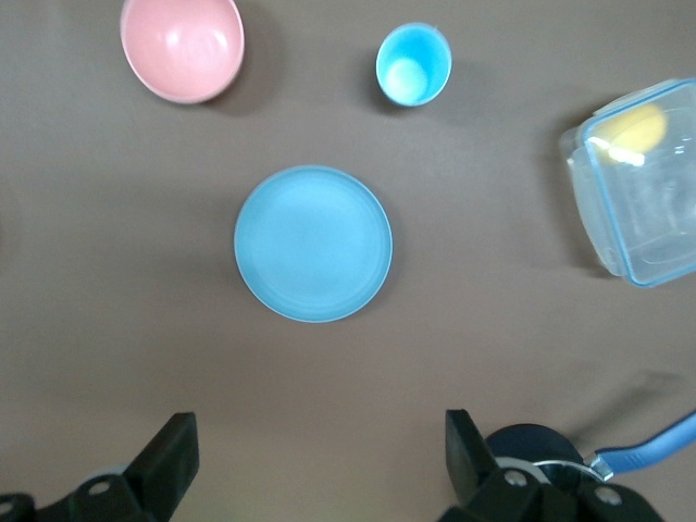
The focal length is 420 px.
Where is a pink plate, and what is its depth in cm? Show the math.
Position in the image: (182, 44)
Endpoints: (124, 51), (243, 51)
Apparent span = 243 - 124 = 119 px
Real span ~ 13.2 cm
Distance from the camera = focal length * real span / apparent span = 420 * 13.2 / 119 = 46.6 cm
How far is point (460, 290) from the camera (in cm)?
55.3
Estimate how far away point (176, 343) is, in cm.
58.4
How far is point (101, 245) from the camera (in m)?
0.56
